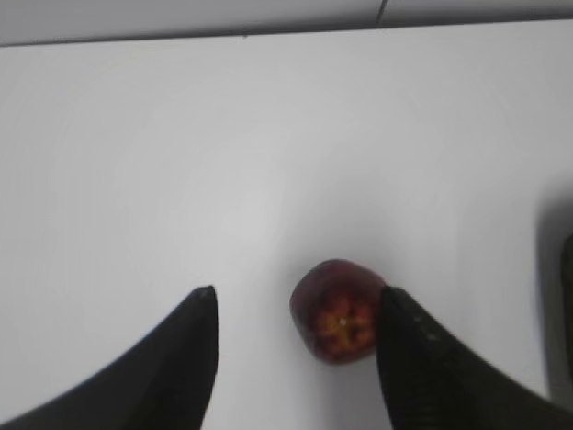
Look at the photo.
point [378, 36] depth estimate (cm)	37.8
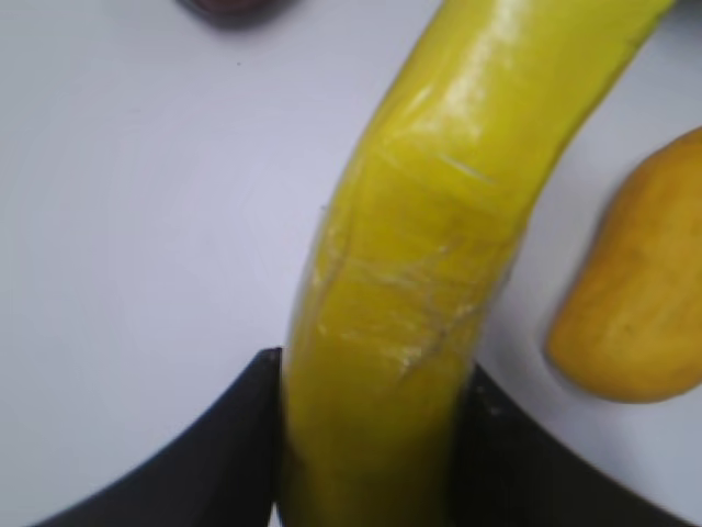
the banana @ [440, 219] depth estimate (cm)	8.1
